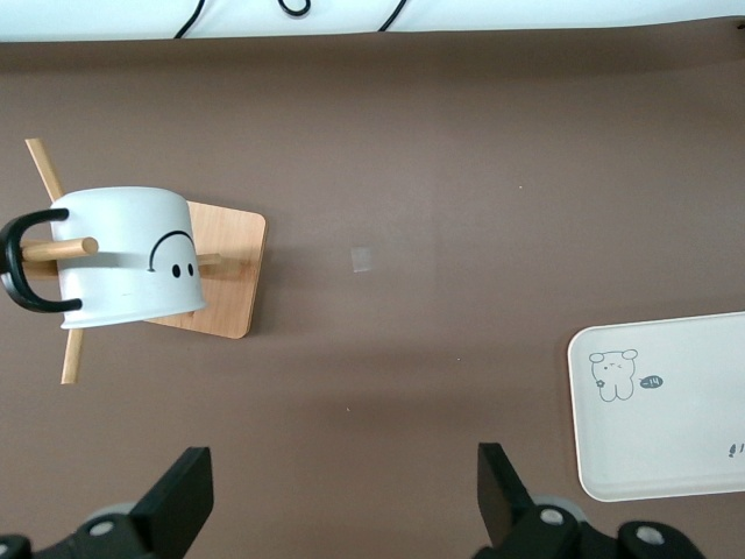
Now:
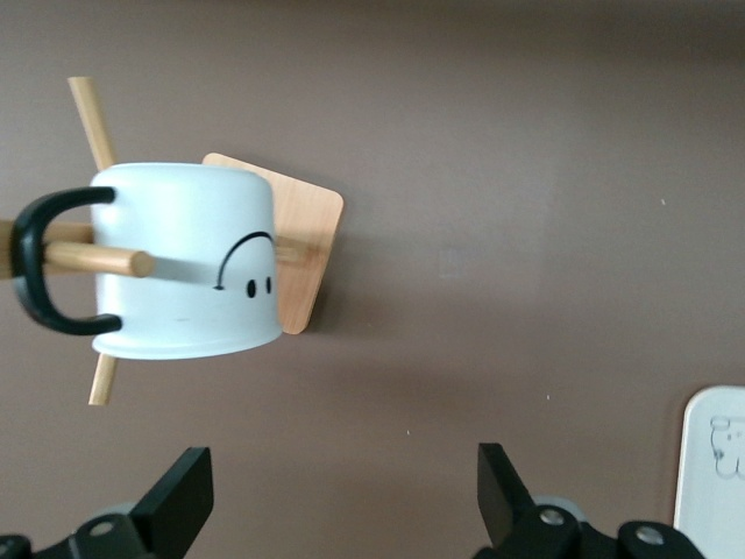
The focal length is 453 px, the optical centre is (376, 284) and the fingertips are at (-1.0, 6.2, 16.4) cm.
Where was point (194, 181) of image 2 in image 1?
[125, 197]
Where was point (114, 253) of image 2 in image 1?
[70, 243]
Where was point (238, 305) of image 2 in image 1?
[167, 283]
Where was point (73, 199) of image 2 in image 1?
[37, 218]
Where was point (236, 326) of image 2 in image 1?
[168, 297]
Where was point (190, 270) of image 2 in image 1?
[128, 259]
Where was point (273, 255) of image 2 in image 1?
[193, 250]
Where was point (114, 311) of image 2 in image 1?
[75, 296]
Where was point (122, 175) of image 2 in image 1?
[71, 199]
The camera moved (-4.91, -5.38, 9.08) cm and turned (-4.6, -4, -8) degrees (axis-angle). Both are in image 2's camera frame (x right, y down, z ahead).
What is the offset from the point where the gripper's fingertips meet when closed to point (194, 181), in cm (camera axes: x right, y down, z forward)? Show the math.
Same point in image 1: (125, 197)
Lens distortion: small
Corrected for the turn = (125, 197) rotated by (4.6, 4, 8) degrees = (177, 131)
Disparity in y = 131 - 181 = -50 px
Pixels from centre = 131 - 284 = -153 px
Depth = (focal length × move down - pixels from centre × move ahead) / disparity = (453 × (-5.38) - (-153) × 9.08) / (-50) = (-2437.14 - (-1389.24)) / (-50) = -1047.9 / (-50) = 21.0 cm
Right of the camera = (x - centre x) × depth / focal length = (194 - 376) × 21.0 / 453 = -8.4 cm
Down from the camera = (y - centre y) × depth / focal length = (181 - 284) × 21.0 / 453 = -4.8 cm
From the fingertips = (right, down, depth) - fingertips = (-8.4, -4.8, 21.0) - (-1.0, 6.2, 16.4) = (-7.4, -11.0, 4.6) cm
Between the fingers? no
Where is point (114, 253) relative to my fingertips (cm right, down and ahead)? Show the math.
Same point in image 1: (70, 243)
Lens distortion: small
Corrected for the turn = (70, 243) rotated by (4.6, 4, 8) degrees = (121, 170)
Disparity in y = 170 - 253 = -83 px
Pixels from centre = 170 - 284 = -114 px
Depth = (focal length × move down - pixels from centre × move ahead) / disparity = (453 × (-5.38) - (-114) × 9.08) / (-83) = (-2437.14 - (-1035.12)) / (-83) = -1402.02 / (-83) = 16.9 cm
Right of the camera = (x - centre x) × depth / focal length = (114 - 376) × 16.9 / 453 = -9.8 cm
Down from the camera = (y - centre y) × depth / focal length = (253 - 284) × 16.9 / 453 = -1.2 cm
From the fingertips = (right, down, depth) - fingertips = (-9.8, -1.2, 16.9) - (-1.0, 6.2, 16.4) = (-8.8, -7.4, 0.5) cm
Between the fingers? no
